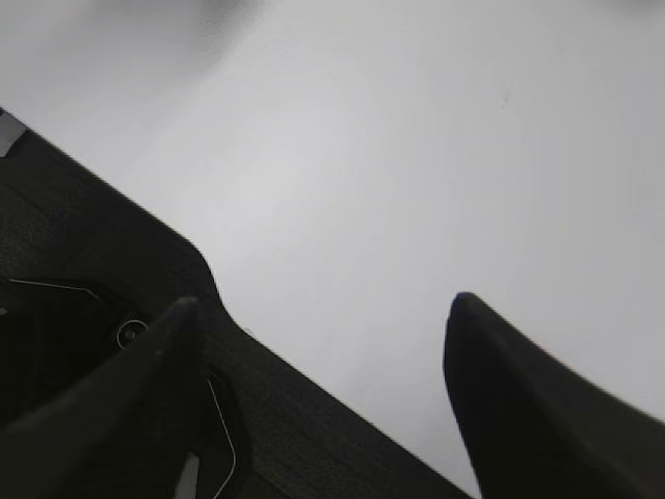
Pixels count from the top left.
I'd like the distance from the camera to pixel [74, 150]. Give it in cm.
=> 32.0 cm
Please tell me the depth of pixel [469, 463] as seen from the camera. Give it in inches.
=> 11.4 in
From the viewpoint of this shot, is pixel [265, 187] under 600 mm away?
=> Yes
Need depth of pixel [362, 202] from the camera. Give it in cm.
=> 32.5 cm
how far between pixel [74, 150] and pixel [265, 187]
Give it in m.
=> 0.120 m
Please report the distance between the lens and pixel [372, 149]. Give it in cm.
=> 33.5 cm
